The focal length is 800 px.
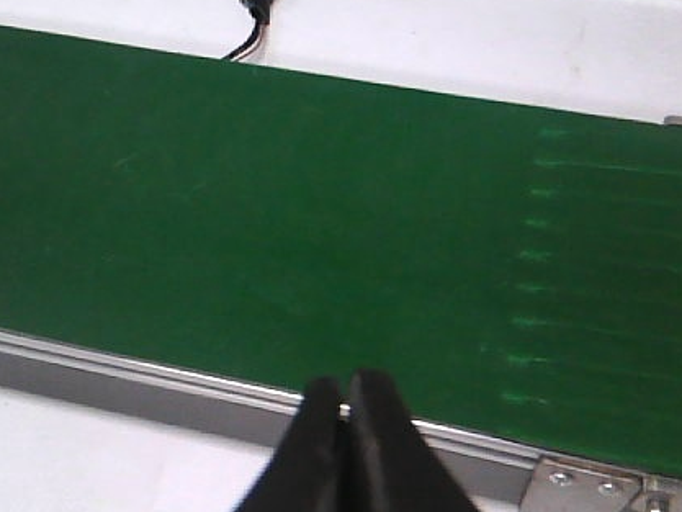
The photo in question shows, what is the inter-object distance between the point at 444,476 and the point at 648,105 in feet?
1.275

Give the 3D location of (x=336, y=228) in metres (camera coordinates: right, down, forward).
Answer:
(-0.002, -0.011, 0.319)

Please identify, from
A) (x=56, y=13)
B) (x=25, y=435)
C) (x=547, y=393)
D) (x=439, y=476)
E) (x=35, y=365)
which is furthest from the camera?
(x=56, y=13)

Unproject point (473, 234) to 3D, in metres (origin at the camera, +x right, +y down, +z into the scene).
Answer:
(0.052, -0.008, 0.314)

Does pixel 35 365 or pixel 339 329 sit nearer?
pixel 339 329

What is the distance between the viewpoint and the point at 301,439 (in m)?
0.093

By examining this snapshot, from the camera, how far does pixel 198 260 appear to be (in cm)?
31.6

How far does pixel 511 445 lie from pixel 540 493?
3.6 centimetres

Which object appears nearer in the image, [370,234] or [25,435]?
[370,234]

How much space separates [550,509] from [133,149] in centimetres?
22.2

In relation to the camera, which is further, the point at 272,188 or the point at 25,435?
the point at 25,435

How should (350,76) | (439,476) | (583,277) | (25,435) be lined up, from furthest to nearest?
1. (350,76)
2. (25,435)
3. (583,277)
4. (439,476)

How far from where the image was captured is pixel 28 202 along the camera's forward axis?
335 mm

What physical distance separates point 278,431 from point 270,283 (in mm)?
59

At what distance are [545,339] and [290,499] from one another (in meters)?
0.223

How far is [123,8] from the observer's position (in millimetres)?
493

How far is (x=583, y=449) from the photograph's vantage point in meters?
0.270

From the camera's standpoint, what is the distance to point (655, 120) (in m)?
0.423

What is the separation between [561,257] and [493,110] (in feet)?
0.247

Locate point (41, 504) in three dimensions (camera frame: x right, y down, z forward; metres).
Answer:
(-0.125, 0.103, 0.344)

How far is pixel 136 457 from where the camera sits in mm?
352

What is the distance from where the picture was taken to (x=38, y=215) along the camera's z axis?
13.06 inches

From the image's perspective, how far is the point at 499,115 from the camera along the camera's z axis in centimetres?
34.2
